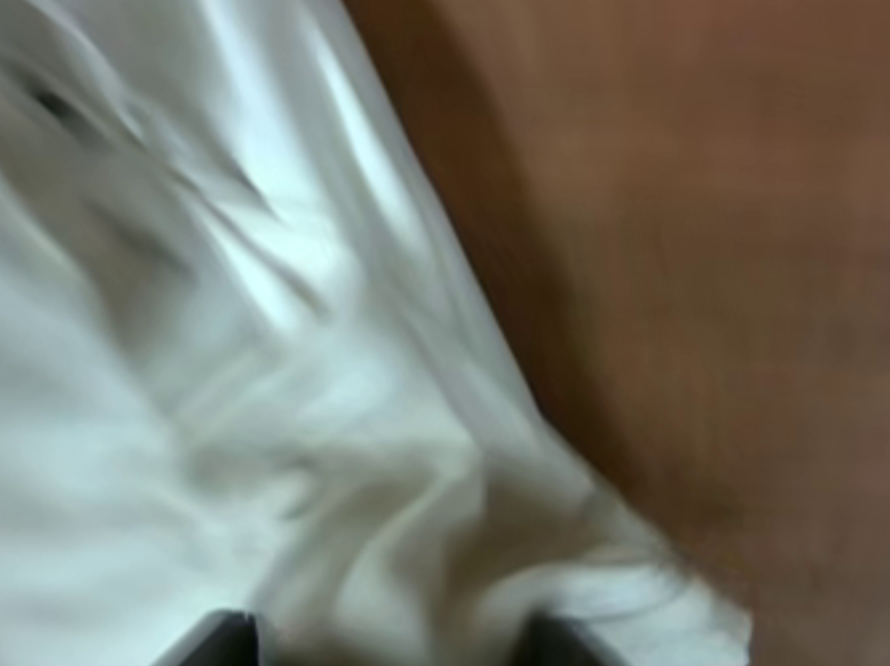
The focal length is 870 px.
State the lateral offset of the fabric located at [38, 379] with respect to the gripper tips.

Roughly 6.7 centimetres left.

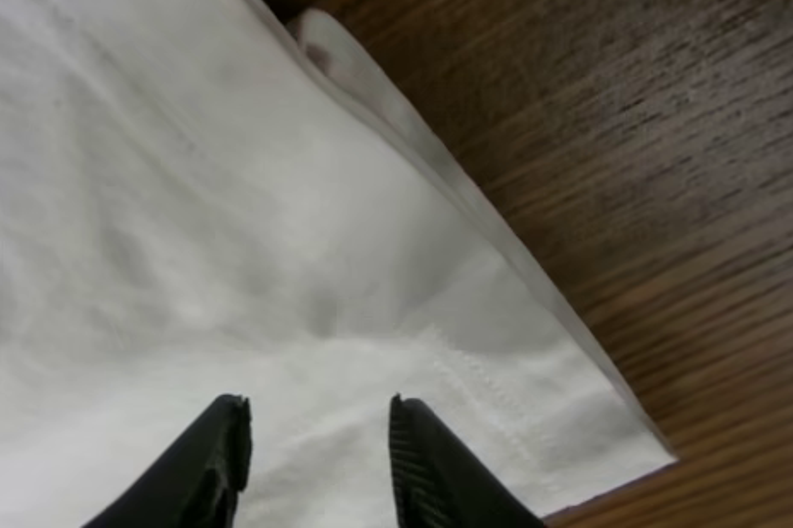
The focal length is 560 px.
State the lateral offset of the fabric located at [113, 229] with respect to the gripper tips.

Roughly 3.9 centimetres left.

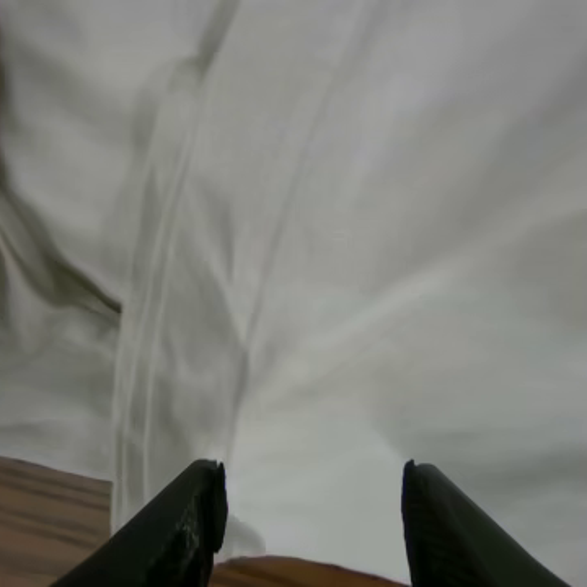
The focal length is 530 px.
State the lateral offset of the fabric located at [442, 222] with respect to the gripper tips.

Roughly 3.4 centimetres right.

